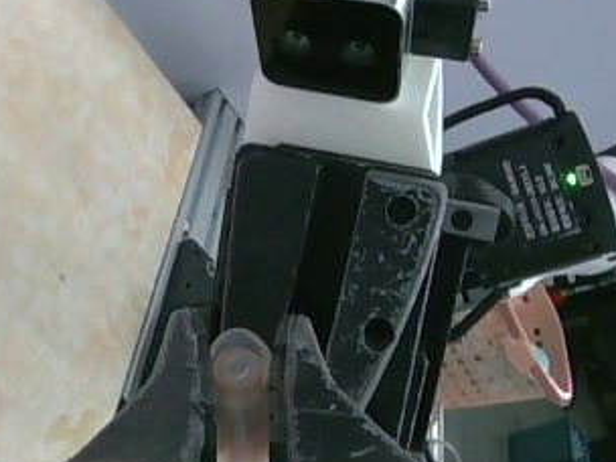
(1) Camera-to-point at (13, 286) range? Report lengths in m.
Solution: 0.506m
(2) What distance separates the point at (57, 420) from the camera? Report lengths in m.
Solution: 0.505m
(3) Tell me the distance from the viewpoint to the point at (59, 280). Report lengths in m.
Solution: 0.546m
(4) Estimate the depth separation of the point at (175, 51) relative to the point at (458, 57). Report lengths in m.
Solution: 0.594m
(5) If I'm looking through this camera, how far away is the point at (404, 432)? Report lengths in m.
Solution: 0.232m
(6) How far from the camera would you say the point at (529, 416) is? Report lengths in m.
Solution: 4.357m
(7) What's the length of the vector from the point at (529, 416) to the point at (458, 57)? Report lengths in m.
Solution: 4.416m
